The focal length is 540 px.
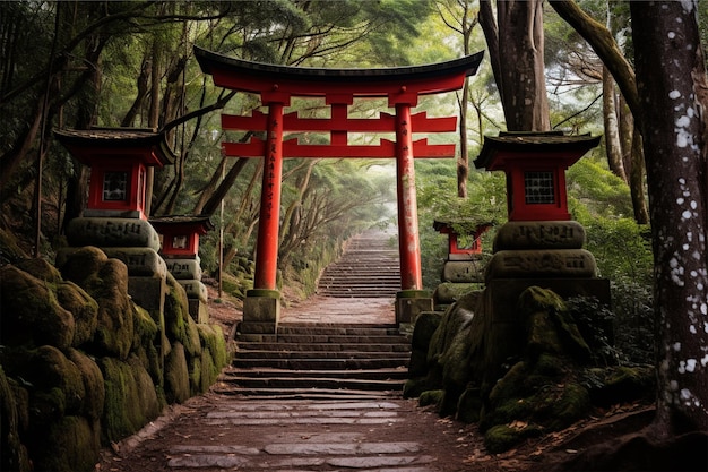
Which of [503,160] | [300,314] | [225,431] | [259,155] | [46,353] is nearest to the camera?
[46,353]

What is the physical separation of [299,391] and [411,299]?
4.04 metres

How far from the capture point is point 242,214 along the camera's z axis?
709 inches

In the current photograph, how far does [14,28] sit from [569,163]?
8.40 meters

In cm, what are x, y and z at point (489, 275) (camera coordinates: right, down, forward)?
(163, 48, 650)

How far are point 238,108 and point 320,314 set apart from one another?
7.66 metres

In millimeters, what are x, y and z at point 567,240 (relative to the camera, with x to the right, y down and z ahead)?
(2543, 54, 6434)

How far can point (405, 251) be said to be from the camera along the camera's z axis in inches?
478

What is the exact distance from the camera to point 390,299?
20.8 meters

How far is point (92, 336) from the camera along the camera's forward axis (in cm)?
471

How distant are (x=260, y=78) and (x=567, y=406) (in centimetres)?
1019

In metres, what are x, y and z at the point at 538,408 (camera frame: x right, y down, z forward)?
(1.62, 1.51, 4.73)

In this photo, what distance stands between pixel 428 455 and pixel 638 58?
362 cm

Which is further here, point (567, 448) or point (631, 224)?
point (631, 224)

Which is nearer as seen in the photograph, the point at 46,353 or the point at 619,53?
the point at 46,353

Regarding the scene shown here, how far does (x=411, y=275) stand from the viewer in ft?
39.7

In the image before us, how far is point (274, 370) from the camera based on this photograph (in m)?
9.55

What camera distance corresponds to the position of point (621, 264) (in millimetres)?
7531

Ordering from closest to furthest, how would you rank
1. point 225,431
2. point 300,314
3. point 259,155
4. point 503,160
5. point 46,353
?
point 46,353 → point 225,431 → point 503,160 → point 259,155 → point 300,314

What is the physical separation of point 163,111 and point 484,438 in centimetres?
1032

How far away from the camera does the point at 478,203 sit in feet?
32.8

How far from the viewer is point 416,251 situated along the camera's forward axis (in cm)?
1218

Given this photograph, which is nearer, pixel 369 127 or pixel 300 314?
pixel 369 127
